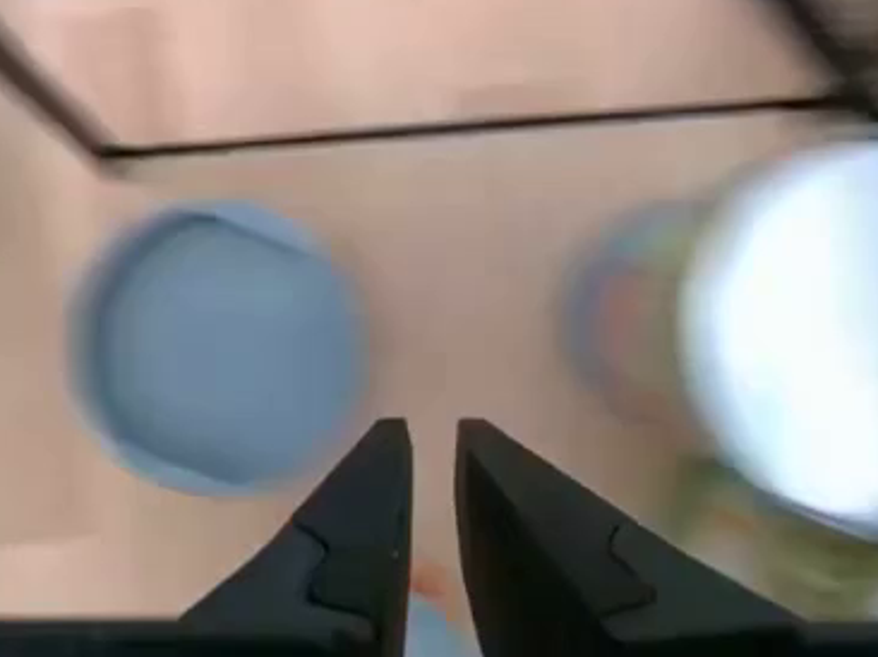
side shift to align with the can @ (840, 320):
Right: 6.2 cm.
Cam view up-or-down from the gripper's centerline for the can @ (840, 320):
Up.
